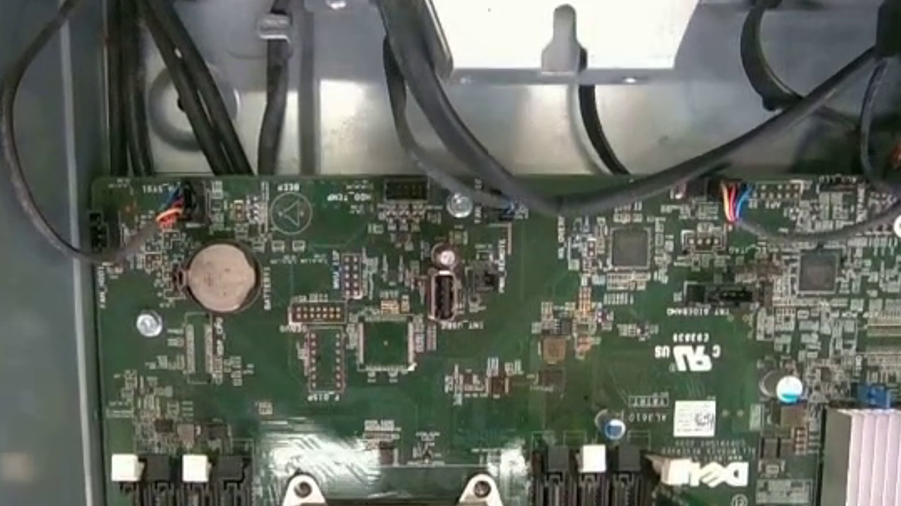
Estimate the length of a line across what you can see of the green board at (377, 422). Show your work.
Real span ≈ 22.6 cm
Edge pixels: (103, 429), (824, 413)
Span in the image = √((824 − 103)² + (429 − 413)²) = 721 px
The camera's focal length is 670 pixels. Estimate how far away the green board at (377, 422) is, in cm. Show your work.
Depth = focal length × real span ÷ span in the image = 670 × 22.6 ÷ 721 = 21.0 cm
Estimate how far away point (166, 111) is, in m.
0.211
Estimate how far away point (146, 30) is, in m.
0.207
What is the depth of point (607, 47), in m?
0.115
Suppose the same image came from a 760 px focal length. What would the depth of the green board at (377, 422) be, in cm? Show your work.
Depth = focal length × real span ÷ span in the image = 760 × 22.6 ÷ 721 = 23.8 cm
